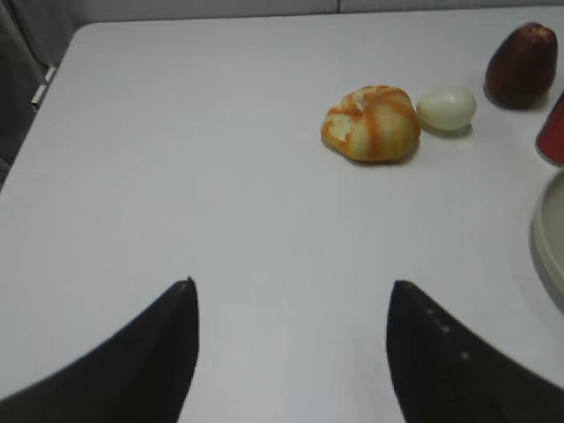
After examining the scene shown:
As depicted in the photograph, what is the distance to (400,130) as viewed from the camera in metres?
0.438

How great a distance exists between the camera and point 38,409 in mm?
63

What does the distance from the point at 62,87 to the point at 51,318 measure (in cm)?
32.0

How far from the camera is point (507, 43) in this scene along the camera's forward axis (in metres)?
0.491

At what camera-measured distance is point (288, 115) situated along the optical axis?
0.517 metres

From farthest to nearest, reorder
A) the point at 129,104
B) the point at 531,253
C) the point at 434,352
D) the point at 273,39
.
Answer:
the point at 273,39 → the point at 129,104 → the point at 531,253 → the point at 434,352

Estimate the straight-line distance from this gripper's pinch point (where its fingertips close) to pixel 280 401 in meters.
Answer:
0.232

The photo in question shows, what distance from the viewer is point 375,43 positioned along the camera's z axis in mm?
605

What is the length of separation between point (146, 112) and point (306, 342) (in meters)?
0.336

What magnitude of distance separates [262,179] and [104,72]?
28.3 cm

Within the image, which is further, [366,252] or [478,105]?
[478,105]

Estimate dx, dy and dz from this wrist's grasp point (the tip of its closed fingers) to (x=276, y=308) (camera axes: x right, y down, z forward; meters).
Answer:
(-0.009, 0.060, 0.245)

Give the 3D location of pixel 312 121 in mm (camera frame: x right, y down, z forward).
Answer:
(33, -92, 509)

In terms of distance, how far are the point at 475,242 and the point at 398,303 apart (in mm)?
329

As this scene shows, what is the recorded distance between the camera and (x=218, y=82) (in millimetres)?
558

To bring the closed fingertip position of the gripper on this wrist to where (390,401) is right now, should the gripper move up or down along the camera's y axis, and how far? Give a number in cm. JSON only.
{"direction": "down", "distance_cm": 11.6}

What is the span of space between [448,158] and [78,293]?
38.8cm

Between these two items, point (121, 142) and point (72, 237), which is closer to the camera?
point (72, 237)

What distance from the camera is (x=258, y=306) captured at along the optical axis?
367mm

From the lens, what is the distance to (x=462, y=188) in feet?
1.453

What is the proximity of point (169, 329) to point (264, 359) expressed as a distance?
0.863ft

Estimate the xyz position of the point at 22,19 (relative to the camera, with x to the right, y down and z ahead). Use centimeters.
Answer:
(-76.6, -52.4, 127.2)

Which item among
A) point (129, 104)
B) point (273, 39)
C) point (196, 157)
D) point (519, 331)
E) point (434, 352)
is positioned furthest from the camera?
point (273, 39)

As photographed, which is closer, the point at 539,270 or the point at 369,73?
the point at 539,270

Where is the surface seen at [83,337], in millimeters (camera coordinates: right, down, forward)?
(-163, 112, 353)

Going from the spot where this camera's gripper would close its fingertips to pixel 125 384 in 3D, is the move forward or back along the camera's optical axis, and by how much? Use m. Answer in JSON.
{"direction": "back", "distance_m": 0.048}

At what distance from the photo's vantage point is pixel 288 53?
59.4 centimetres
